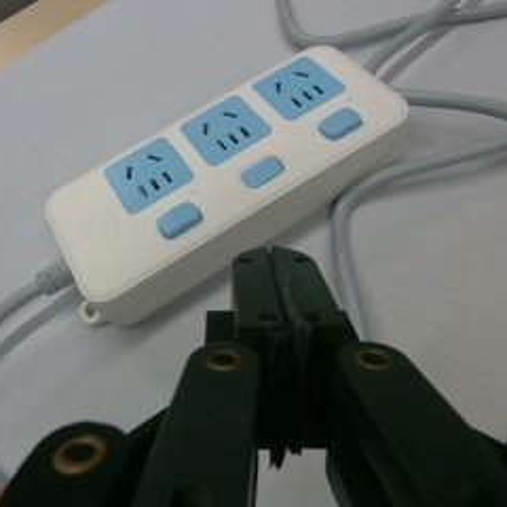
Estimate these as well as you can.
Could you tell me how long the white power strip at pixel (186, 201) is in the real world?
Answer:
roughly 16.6cm
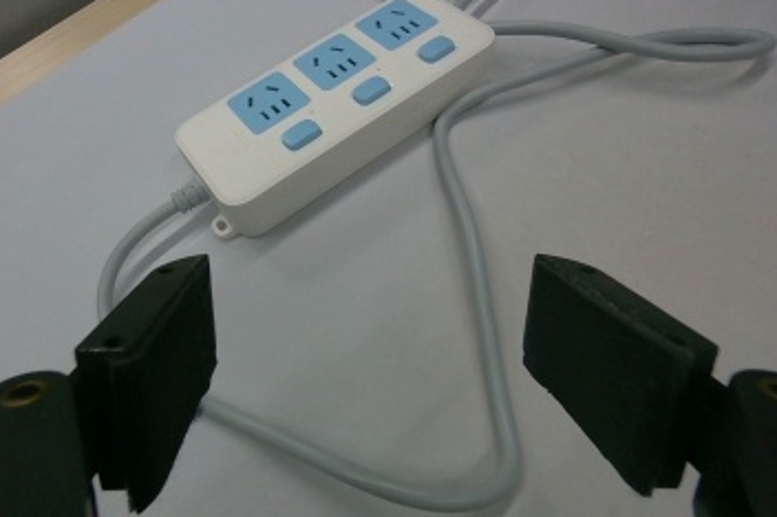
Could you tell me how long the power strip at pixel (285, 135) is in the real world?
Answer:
roughly 16.8cm
